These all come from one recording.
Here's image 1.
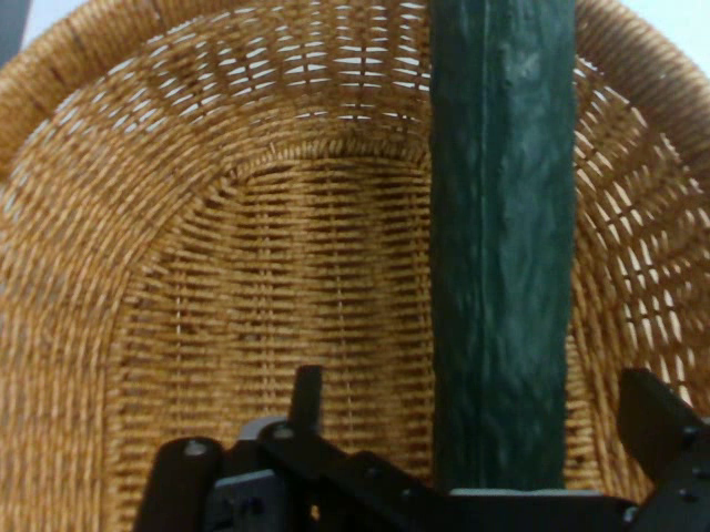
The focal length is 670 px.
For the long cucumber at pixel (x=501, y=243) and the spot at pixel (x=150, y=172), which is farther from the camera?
The spot at pixel (x=150, y=172) is the farther one.
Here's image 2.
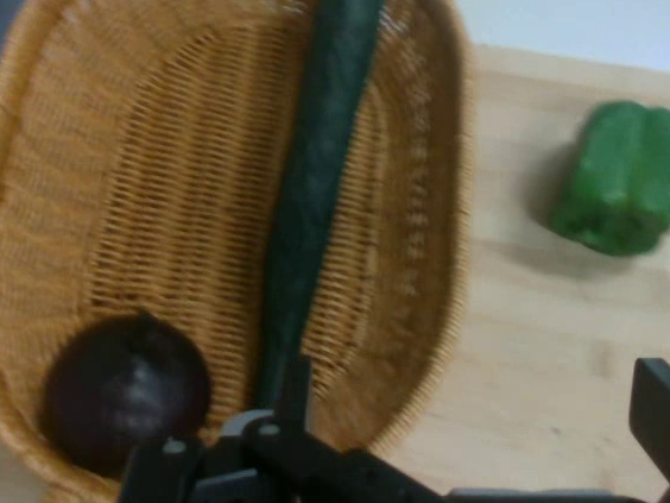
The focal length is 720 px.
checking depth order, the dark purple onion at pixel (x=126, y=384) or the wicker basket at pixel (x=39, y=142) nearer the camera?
The dark purple onion is nearer.
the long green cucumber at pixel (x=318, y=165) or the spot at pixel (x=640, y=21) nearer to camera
The long green cucumber at pixel (x=318, y=165) is nearer the lens.
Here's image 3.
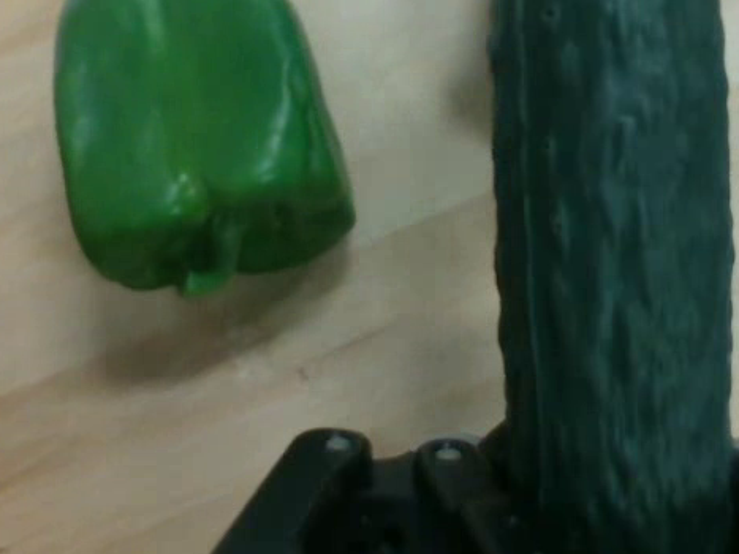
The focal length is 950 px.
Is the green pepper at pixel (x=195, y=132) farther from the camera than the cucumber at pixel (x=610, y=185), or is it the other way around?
The green pepper, I'd say.
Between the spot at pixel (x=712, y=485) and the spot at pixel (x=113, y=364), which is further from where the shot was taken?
The farther one is the spot at pixel (x=113, y=364).
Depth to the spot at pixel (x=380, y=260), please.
About 27.5 centimetres.
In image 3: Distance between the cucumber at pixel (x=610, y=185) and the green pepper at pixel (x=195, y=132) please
It's about 12.5 centimetres.
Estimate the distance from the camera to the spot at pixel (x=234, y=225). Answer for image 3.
Approximately 22.8 centimetres.
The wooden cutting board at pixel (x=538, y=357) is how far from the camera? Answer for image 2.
Somewhere near 41.8 centimetres.
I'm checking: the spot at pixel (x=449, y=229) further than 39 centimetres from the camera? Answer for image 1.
no
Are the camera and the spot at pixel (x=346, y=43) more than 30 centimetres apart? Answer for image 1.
no
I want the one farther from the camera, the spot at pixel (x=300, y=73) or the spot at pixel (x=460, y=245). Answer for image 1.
The more distant is the spot at pixel (x=300, y=73).
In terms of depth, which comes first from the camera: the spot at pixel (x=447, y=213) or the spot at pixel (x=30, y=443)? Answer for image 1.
Should be the spot at pixel (x=447, y=213).
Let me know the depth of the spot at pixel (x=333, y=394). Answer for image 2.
The depth is 40.1 centimetres.
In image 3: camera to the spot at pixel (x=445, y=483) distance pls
It's about 13.0 centimetres away.
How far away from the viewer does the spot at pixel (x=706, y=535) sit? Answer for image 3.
About 12.5 centimetres from the camera.
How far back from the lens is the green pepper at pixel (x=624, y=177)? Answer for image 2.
Roughly 39.1 centimetres.
